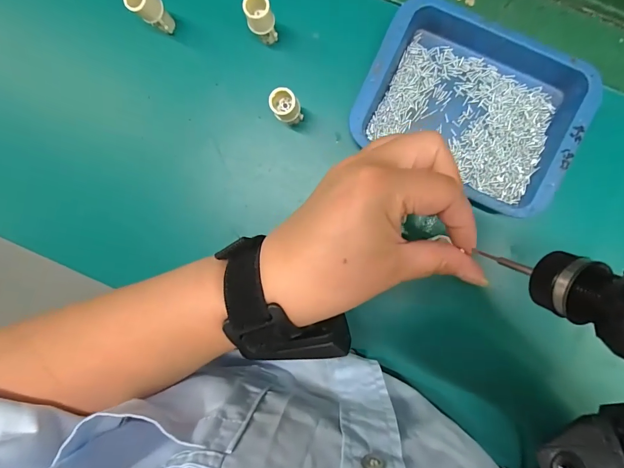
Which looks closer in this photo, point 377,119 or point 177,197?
point 377,119

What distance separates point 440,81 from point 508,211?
113mm

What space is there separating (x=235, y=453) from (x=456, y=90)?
10.95 inches

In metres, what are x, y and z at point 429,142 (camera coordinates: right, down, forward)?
(0.062, -0.048, 0.180)

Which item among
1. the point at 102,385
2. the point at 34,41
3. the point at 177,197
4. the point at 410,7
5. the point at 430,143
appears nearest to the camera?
the point at 430,143

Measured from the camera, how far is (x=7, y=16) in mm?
816

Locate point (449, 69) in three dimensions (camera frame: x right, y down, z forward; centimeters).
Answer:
(10.8, -12.8, 26.8)

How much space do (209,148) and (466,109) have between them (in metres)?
0.875

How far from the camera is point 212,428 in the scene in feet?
0.574

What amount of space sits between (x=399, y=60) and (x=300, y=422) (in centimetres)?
26.2

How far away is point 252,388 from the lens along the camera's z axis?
0.225 meters

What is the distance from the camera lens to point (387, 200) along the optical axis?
160 mm

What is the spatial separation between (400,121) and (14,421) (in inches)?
11.78

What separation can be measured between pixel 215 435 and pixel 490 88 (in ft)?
0.966

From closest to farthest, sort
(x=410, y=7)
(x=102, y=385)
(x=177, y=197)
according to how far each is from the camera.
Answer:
1. (x=102, y=385)
2. (x=410, y=7)
3. (x=177, y=197)

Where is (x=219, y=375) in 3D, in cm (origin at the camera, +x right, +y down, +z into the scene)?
(-6.2, 9.5, 23.9)

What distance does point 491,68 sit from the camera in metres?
0.264

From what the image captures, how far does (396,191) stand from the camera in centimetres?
15.9

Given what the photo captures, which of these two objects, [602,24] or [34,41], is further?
[34,41]

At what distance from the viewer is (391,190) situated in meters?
0.159

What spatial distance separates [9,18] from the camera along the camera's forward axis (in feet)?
2.695

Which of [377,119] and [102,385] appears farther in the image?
[377,119]

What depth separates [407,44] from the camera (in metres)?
0.269
